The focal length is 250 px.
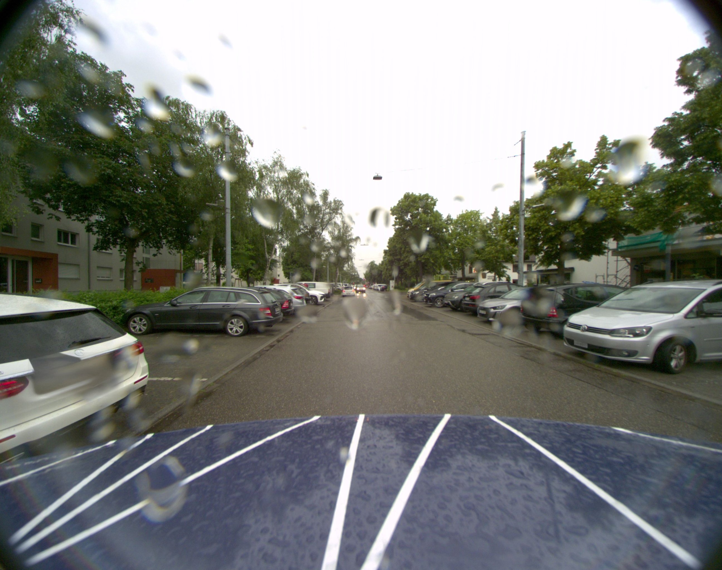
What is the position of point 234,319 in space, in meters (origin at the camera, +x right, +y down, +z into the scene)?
(-3.76, 0.94, 7.43)

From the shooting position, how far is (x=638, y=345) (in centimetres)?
454

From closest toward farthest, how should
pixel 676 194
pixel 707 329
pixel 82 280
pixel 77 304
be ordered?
pixel 707 329, pixel 77 304, pixel 676 194, pixel 82 280

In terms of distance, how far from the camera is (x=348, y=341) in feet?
24.8

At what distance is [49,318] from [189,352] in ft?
13.5

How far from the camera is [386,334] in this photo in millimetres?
8469

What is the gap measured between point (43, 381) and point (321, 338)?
611cm

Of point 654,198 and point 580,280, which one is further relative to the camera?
point 580,280

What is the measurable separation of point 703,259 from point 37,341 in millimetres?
26948

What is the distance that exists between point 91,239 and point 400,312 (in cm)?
2834

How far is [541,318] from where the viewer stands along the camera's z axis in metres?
7.58

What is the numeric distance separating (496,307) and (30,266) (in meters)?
25.6

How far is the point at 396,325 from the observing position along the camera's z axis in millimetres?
10480

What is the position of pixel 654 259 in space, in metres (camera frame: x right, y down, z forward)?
(20.42, -2.00, 17.74)

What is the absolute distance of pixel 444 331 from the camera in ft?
30.4

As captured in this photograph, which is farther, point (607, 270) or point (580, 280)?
point (580, 280)

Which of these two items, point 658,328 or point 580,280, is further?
point 580,280

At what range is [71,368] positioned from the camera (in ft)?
7.37

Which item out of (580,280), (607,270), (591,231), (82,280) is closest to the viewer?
(591,231)

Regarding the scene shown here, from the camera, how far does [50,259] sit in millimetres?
15281

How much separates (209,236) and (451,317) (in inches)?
632

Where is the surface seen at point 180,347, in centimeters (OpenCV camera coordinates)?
(-484, 158, 673)

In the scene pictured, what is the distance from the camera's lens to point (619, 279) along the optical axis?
2343 cm
